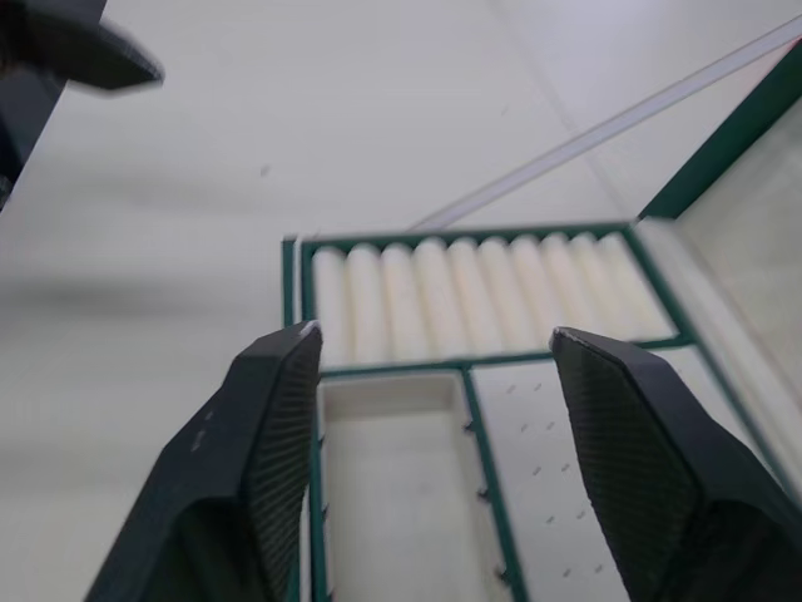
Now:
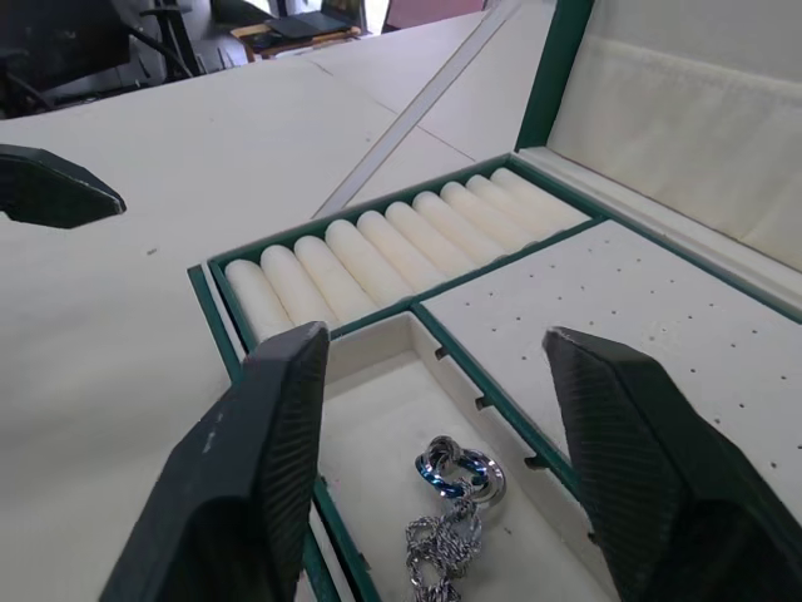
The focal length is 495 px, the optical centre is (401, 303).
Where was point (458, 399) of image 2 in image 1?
[467, 477]
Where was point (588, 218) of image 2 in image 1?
[673, 335]
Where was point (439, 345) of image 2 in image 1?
[469, 420]
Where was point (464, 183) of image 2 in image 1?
[569, 238]
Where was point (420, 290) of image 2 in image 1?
[476, 352]
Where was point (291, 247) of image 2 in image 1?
[380, 251]
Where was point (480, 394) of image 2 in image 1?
[484, 487]
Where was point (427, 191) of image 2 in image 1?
[531, 234]
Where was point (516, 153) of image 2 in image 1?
[639, 222]
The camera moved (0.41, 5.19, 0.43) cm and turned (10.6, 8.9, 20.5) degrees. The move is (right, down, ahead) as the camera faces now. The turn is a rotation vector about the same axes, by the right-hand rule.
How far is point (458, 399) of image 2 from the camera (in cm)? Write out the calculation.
Match in image 1: (467, 477)
Lens distortion: small
Without the rotation = (467, 477) rotated by (-10.6, -8.9, -20.5) degrees = (470, 558)
Disparity in y = 558 - 399 = 159 px
Pixels from centre = 558 - 303 = 255 px
Depth = (focal length * move down - pixels from centre * move ahead) / disparity = (495 * 5.19 - 255 * 0.43) / 159 = (2569.05 - 109.65) / 159 = 2459.4 / 159 = 15.5 cm
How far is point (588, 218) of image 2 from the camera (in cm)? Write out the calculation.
Match in image 1: (673, 335)
Lens distortion: small
Without the rotation = (673, 335) rotated by (-10.6, -8.9, -20.5) degrees = (594, 342)
Disparity in y = 342 - 218 = 124 px
Pixels from centre = 342 - 303 = 39 px
Depth = (focal length * move down - pixels from centre * move ahead) / disparity = (495 * 5.19 - 39 * 0.43) / 124 = (2569.05 - 16.77) / 124 = 2552.28 / 124 = 20.6 cm
